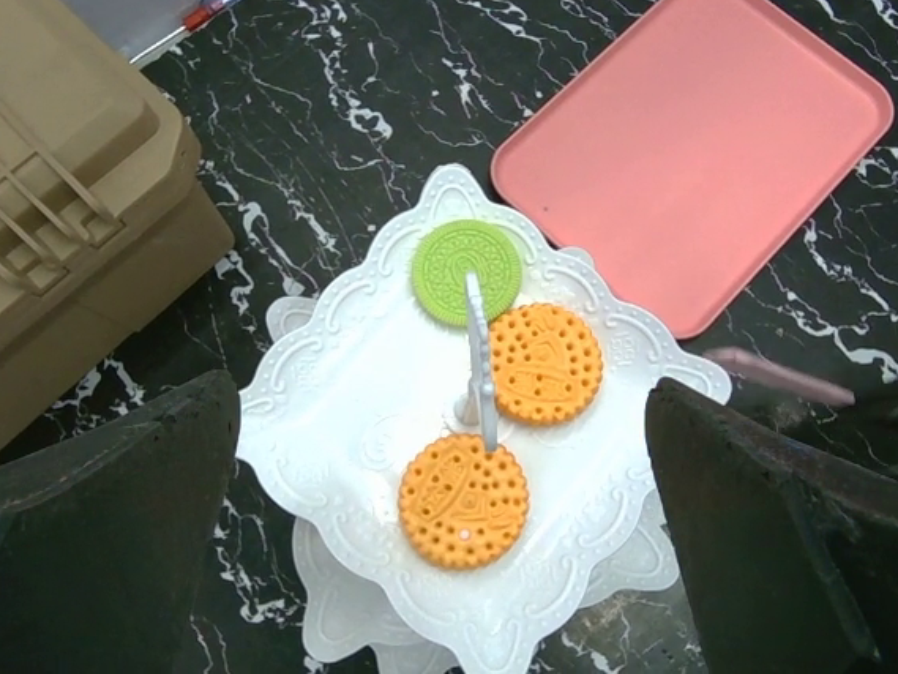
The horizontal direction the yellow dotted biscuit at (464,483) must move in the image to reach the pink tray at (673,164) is right.
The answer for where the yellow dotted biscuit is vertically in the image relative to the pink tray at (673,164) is down.
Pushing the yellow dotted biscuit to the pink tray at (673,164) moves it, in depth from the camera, farther
